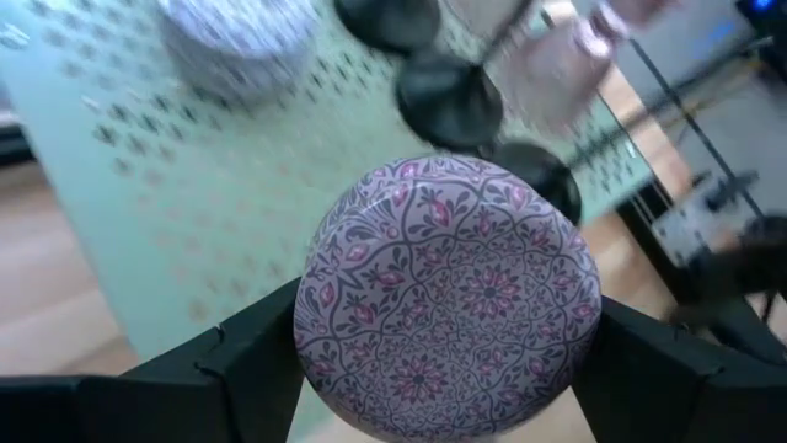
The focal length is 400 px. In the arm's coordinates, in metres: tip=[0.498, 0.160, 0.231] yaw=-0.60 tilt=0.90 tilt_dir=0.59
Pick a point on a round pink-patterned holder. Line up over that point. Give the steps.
Round pink-patterned holder: at (449, 295)
Going straight down, the gripper lands at: (433, 294)
Gap right in the picture: about -0.013 m (measured parallel to the ground, though from here the point appears right of the landing spot)
Gap up in the picture: about -0.010 m
Picture right, in the arm's axes = (cos(yaw), sin(yaw)) = (cos(-0.60), sin(-0.60)) = (0.825, -0.565)
Picture up, in the arm's axes = (-sin(yaw), cos(yaw)) = (0.565, 0.825)
Move = gap right * picture right + gap up * picture up = -0.013 * (0.825, -0.565) + (-0.010) * (0.565, 0.825) = (-0.016, -0.001) m
Goal = tip + move = (0.498, 0.160) + (-0.016, -0.001) = (0.482, 0.159) m
Distance to move = sqrt((-0.016)^2 + (-0.001)^2) = 0.016 m
Already lined up (within 0.02 m)? 0.016 < 0.02, so yes
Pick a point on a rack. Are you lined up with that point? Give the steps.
Rack: at (146, 211)
Going straight down, the gripper lands at: (433, 294)
Gap right in the picture: about -0.086 m
Gap up in the picture: about 0.043 m
Picture right, in the arm's axes = (cos(yaw), sin(yaw)) = (cos(-0.60), sin(-0.60)) = (0.825, -0.565)
Picture up, in the arm's axes = (-sin(yaw), cos(yaw)) = (0.565, 0.825)
Move = gap right * picture right + gap up * picture up = -0.086 * (0.825, -0.565) + 0.043 * (0.565, 0.825) = (-0.047, 0.084) m
Goal = tip + move = (0.498, 0.160) + (-0.047, 0.084) = (0.451, 0.244) m
Distance to move = sqrt((-0.047)^2 + 0.084^2) = 0.096 m
Lined up (within 0.02 m)? 0.096 >= 0.02, so no
